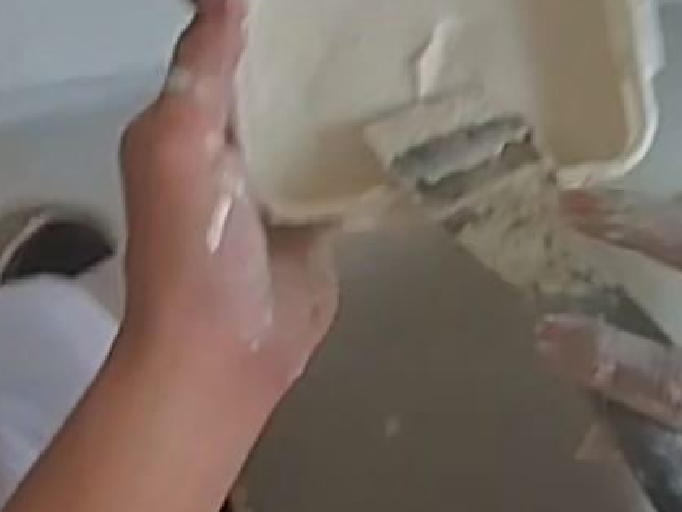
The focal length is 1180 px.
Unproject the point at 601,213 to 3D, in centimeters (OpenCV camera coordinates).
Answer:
(6.8, -1.1, 30.7)

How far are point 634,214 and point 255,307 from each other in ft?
0.47

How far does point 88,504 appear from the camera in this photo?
1.289 feet

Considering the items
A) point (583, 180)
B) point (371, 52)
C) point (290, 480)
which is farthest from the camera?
point (290, 480)

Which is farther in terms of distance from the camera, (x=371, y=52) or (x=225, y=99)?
(x=371, y=52)

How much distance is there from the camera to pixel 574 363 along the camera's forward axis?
313 millimetres

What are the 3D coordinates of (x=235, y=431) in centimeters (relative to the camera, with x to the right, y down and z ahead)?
(-3.3, 5.7, 40.5)

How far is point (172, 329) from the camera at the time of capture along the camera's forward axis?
38.8 centimetres

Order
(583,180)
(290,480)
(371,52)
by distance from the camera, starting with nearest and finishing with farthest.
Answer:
(583,180) → (371,52) → (290,480)

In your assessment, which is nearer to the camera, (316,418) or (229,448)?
(229,448)

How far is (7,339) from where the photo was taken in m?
0.69

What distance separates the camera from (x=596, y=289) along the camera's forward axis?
337 mm

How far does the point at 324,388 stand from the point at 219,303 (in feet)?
1.93

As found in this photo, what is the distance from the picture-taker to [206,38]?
386mm

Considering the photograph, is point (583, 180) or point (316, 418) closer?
point (583, 180)

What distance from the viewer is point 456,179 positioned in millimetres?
388

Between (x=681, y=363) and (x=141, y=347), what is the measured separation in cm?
17.7

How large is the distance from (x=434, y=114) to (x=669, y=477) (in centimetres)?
16.7

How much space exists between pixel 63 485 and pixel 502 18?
21.3cm

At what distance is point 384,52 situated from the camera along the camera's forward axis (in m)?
0.43

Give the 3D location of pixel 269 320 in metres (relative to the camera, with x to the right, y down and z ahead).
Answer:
(-0.022, 0.021, 0.405)

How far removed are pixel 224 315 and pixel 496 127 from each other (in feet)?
0.36

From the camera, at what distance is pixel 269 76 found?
16.92 inches
